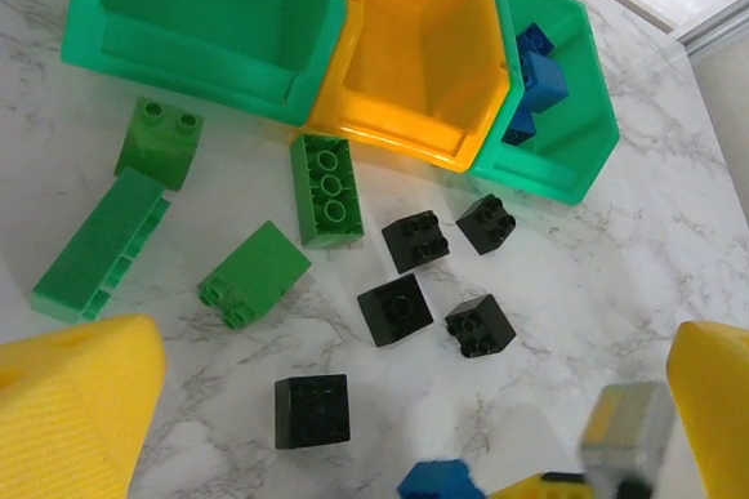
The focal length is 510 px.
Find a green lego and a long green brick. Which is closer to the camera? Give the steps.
Green lego: at (72, 293), depth ~ 19.4 cm
Long green brick: at (330, 222), depth ~ 28.8 cm
Compare the depths: 19.4 < 28.8
Answer: green lego
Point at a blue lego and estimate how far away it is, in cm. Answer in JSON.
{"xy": [436, 479], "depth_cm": 23.4}
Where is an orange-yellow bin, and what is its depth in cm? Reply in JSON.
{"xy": [417, 83], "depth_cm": 40.0}
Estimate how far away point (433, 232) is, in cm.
32.8
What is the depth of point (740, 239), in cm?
65.4
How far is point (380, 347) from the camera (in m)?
0.296
